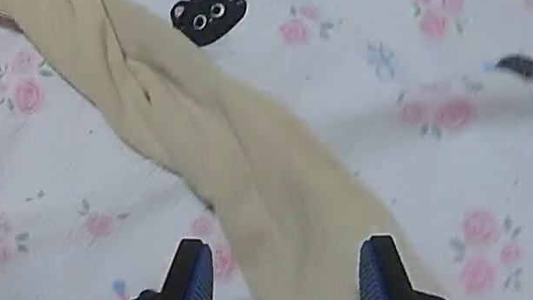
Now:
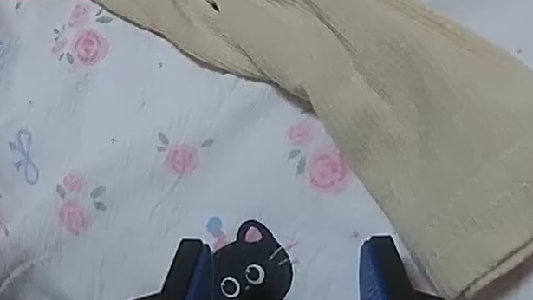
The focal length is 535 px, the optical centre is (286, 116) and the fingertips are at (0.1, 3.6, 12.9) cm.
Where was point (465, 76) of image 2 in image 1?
[342, 221]
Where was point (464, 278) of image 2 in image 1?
out of view
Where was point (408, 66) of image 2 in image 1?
[298, 203]
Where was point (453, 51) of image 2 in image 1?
[337, 200]
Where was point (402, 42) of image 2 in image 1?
[297, 182]
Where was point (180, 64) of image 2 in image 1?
[108, 137]
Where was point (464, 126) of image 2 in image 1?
[333, 265]
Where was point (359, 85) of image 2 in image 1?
[256, 204]
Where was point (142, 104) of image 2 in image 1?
[69, 165]
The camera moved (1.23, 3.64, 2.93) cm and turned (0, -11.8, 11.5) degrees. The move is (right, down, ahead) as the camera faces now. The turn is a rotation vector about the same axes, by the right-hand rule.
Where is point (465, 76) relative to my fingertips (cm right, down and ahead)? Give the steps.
Same point in image 1: (342, 221)
Lens distortion: small
Without the rotation = (342, 221) rotated by (0, 11.8, -11.5) degrees = (478, 201)
Shift in y = 201 - 76 = 125 px
Pixels from centre = 201 - 116 = 85 px
Depth = (focal length * move down - pixels from centre * move ahead) / shift = (535 * 3.64 - 85 * 2.93) / 125 = (1947.4 - 249.05) / 125 = 1698.35 / 125 = 13.6 cm
Right of the camera ~ 4.7 cm
Down from the camera ~ -1.0 cm
From the fingertips = (right, down, depth) - fingertips = (4.7, -1.0, 13.6) - (0.1, 3.6, 12.9) = (4.6, -4.6, 0.7) cm
If I closed now, would that point be between the fingertips? no
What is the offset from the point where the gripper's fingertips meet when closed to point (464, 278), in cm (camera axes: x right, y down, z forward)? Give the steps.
Same point in image 1: out of view, so can't triangulate
Depth ~ 11.6 cm
Right of the camera ~ 4.2 cm
Down from the camera ~ 3.8 cm
From the fingertips = (right, down, depth) - fingertips = (4.2, 3.8, 11.6) - (0.1, 3.6, 12.9) = (4.1, 0.2, -1.3) cm
If I closed now, would that point be between the fingertips? maybe
